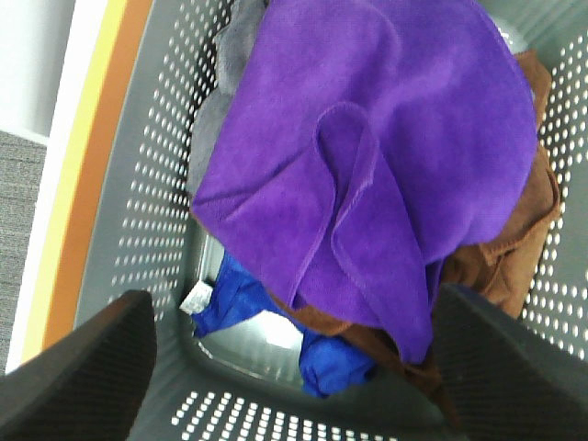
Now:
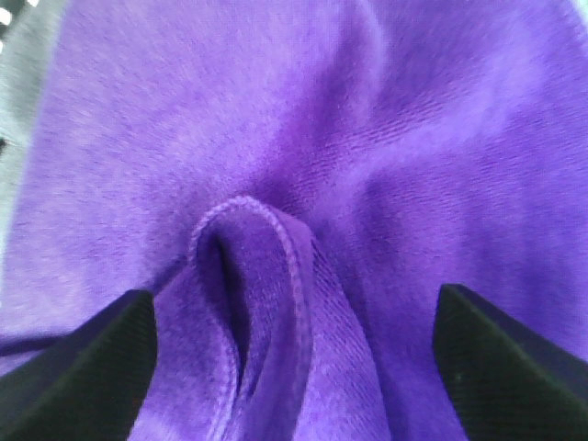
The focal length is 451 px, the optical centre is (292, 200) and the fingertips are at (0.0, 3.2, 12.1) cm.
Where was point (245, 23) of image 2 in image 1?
[336, 29]
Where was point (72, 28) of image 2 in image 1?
[264, 29]
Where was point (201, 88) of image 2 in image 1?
[316, 58]
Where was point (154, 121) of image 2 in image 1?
[295, 74]
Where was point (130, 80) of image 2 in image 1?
[286, 53]
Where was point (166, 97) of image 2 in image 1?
[301, 62]
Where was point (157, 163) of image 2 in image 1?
[295, 94]
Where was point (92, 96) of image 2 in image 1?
[270, 60]
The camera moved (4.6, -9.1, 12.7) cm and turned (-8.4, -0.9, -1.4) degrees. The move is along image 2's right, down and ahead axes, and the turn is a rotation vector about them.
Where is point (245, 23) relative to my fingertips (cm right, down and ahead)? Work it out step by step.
Same point in image 1: (336, 29)
Lens distortion: small
Corrected for the turn = (336, 29) rotated by (8.4, 0.9, 1.4) degrees = (352, -51)
Parallax in x = 352 - 245 = 107 px
Pixels from centre = 352 - 292 = 60 px
Depth = (focal length * move right - pixels from centre * move ahead) / parallax = (451 * 4.6 - 60 * 12.7) / 107 = (2074.6 - 762) / 107 = 1312.6 / 107 = 12.3 cm
Right of the camera = (x - centre x) * depth / focal length = (245 - 292) * 12.3 / 451 = -1.3 cm
Down from the camera = (y - centre y) * depth / focal length = (23 - 200) * 12.3 / 451 = -4.8 cm
From the fingertips = (right, down, depth) - fingertips = (-1.3, -4.8, 12.3) - (0.0, 3.2, 12.1) = (-1.3, -8.0, 0.2) cm
Between the fingers? no
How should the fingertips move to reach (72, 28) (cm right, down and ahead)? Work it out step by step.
Same point in image 1: (264, 29)
Lens distortion: small
Corrected for the turn = (264, 29) rotated by (8.4, 0.9, 1.4) degrees = (275, -52)
Parallax in x = 275 - 72 = 203 px
Pixels from centre = 275 - 292 = -17 px
Depth = (focal length * move right - pixels from centre * move ahead) / parallax = (451 * 4.6 - (-17) * 12.7) / 203 = (2074.6 - (-215.9)) / 203 = 2290.5 / 203 = 11.3 cm
Right of the camera ≈ -5.4 cm
Down from the camera ≈ -4.2 cm
From the fingertips = (right, down, depth) - fingertips = (-5.4, -4.2, 11.3) - (0.0, 3.2, 12.1) = (-5.4, -7.4, -0.8) cm
Between the fingers? no
